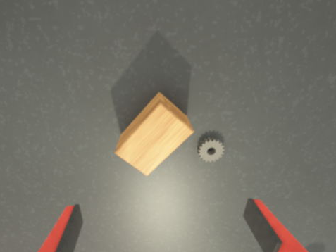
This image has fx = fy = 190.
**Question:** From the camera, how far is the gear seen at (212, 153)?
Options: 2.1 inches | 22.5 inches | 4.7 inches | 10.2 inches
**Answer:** 10.2 inches

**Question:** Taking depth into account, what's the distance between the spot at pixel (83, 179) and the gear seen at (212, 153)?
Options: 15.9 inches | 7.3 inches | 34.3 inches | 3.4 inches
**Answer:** 7.3 inches

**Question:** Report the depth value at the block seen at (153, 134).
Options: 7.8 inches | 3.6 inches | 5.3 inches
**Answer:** 7.8 inches

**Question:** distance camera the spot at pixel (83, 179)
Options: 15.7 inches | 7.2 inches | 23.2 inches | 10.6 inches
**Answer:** 10.6 inches

